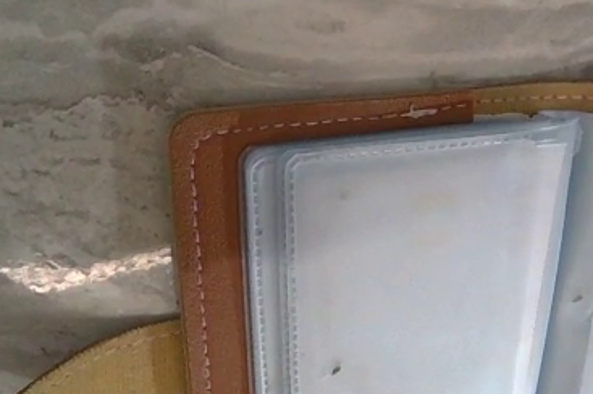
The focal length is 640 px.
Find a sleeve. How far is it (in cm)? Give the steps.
Pixel: (420, 294)
Edges: (250, 340), (547, 326)
Size in pixels = sqrt((547 - 250)**2 + (340 - 326)**2) = 297 px
Real size ~ 6.2 cm
Depth = focal length * real size / size in pixels = 640 * 6.2 / 297 = 13.4 cm
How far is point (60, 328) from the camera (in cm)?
11.7
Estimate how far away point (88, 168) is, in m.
0.107
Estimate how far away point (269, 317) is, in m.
0.120
